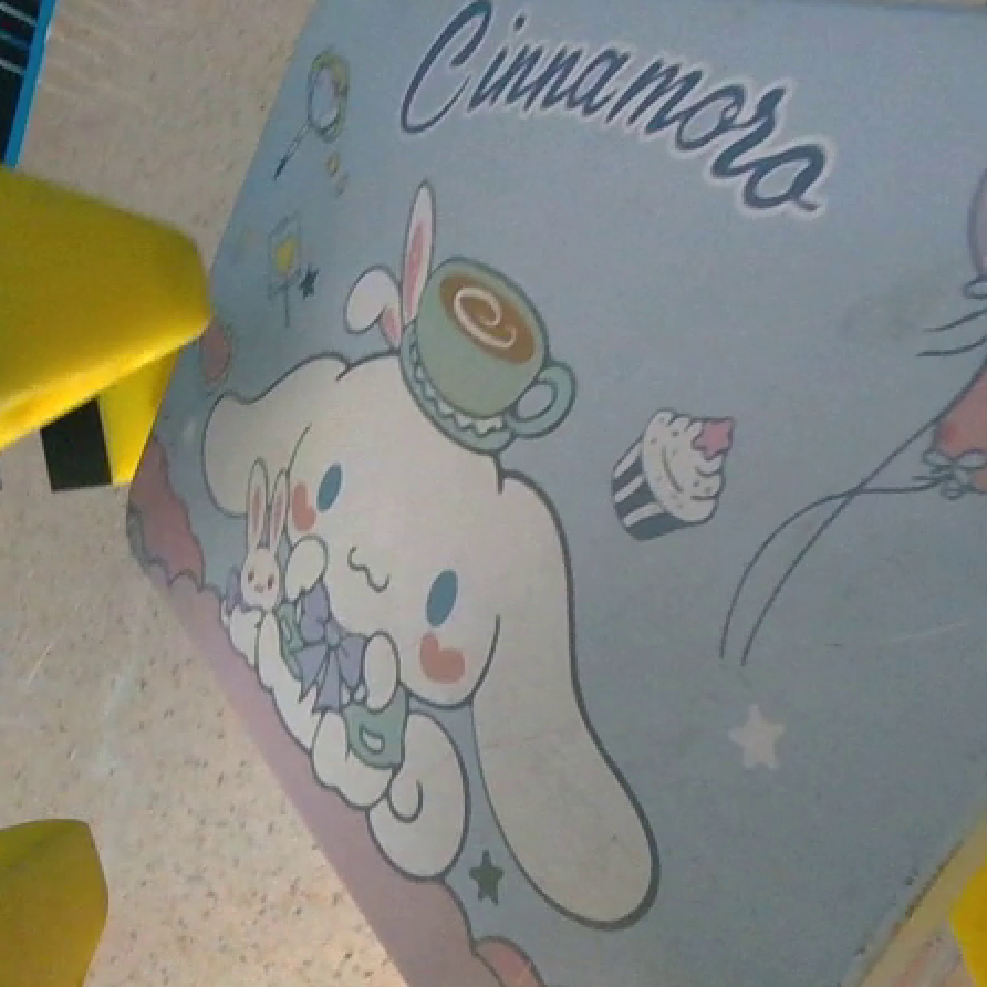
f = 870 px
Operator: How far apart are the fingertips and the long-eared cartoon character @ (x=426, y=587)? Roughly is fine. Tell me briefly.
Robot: approx 41 mm
